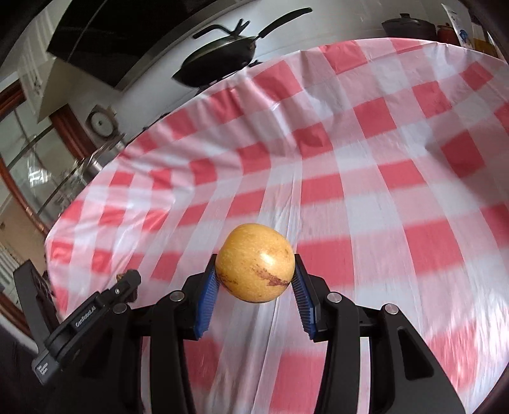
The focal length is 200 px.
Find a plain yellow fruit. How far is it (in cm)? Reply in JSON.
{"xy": [255, 260], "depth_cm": 9.4}
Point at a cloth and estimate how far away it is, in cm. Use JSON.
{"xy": [370, 150], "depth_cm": 24.5}
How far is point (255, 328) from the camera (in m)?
0.149
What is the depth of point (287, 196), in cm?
26.1
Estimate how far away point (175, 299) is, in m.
0.071
